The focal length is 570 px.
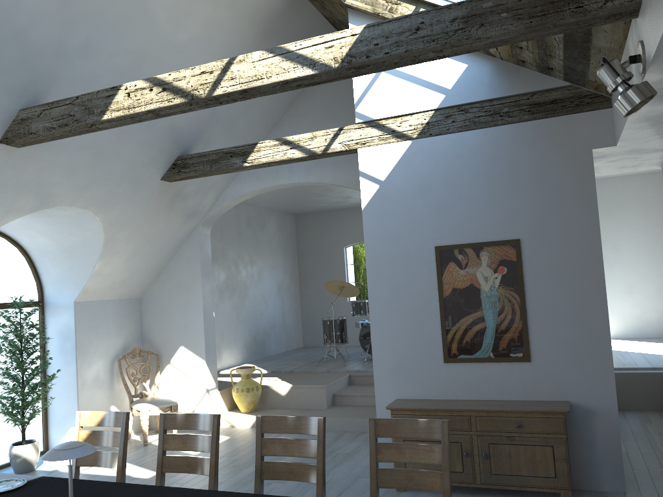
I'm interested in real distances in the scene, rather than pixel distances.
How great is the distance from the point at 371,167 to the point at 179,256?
350 centimetres

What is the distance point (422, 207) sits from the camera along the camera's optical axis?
526 centimetres

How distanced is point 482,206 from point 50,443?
5810mm

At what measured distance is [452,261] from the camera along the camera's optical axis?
5.13 m

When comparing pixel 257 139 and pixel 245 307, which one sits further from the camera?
pixel 245 307

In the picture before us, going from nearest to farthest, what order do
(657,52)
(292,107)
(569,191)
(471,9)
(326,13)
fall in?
(657,52) < (471,9) < (569,191) < (326,13) < (292,107)

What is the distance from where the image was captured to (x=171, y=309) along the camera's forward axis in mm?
7809

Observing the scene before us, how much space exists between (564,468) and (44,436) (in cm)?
589

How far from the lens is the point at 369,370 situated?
8587 mm

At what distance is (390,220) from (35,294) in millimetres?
4582

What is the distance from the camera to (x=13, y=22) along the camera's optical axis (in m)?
3.97

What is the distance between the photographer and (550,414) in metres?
4.48

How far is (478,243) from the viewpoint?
5047mm

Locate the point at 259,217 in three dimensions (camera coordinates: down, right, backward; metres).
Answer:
(-0.61, -1.43, -11.36)

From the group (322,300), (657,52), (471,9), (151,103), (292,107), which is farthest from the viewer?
(322,300)

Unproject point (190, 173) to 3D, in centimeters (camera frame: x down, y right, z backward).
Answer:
(-82, -154, -626)

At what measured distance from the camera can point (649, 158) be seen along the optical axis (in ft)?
17.5

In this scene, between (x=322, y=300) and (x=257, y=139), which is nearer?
(x=257, y=139)

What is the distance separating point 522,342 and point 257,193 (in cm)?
403

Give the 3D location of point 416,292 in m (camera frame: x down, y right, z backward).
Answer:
(0.40, 0.78, -5.25)

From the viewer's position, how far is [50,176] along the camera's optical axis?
206 inches

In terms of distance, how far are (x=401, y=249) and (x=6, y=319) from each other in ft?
14.1

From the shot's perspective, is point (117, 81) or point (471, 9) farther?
point (117, 81)
